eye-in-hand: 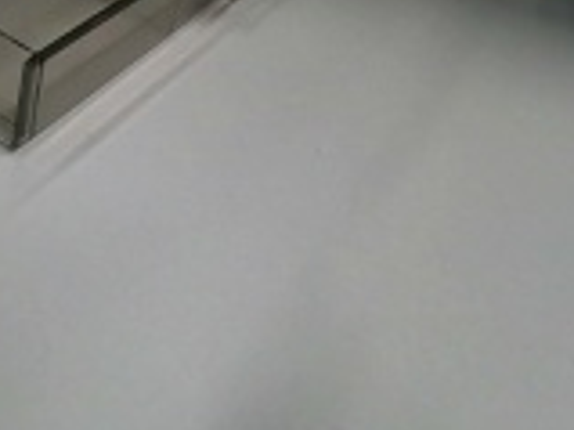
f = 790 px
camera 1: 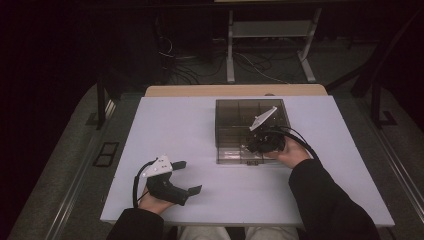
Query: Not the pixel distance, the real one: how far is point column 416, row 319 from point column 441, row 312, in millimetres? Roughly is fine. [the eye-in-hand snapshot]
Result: 9 mm
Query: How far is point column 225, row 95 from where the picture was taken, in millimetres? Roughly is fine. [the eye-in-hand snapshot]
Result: 249 mm
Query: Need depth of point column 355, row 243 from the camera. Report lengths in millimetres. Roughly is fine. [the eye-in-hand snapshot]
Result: 222 mm
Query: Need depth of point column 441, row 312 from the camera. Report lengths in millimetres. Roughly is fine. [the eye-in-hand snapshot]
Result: 215 mm
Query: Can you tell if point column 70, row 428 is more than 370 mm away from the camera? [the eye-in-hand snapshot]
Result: no
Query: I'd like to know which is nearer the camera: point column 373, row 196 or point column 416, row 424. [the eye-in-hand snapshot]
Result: point column 416, row 424
